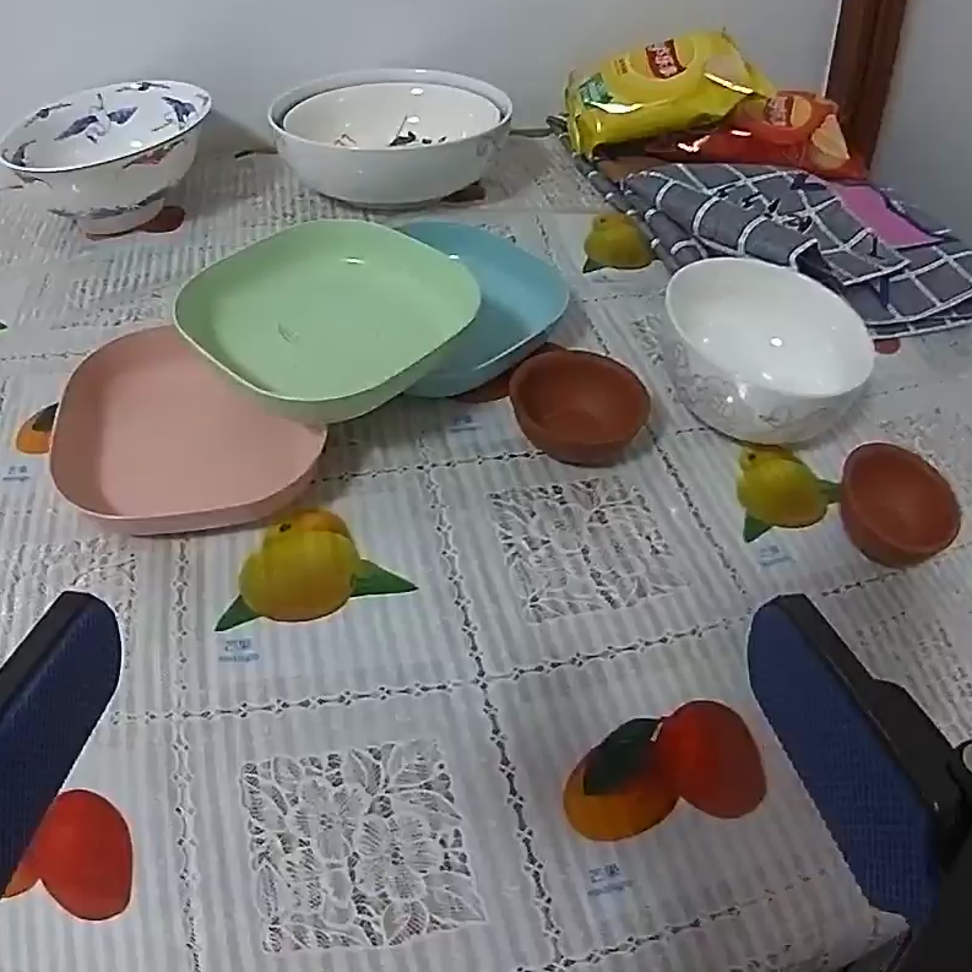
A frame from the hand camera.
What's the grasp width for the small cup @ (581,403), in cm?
7.1 centimetres
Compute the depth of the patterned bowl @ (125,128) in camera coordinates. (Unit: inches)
23.9 inches
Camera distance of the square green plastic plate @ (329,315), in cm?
41.0 centimetres
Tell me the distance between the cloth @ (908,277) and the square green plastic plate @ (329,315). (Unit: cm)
42.2 centimetres
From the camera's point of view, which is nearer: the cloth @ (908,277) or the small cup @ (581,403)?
the small cup
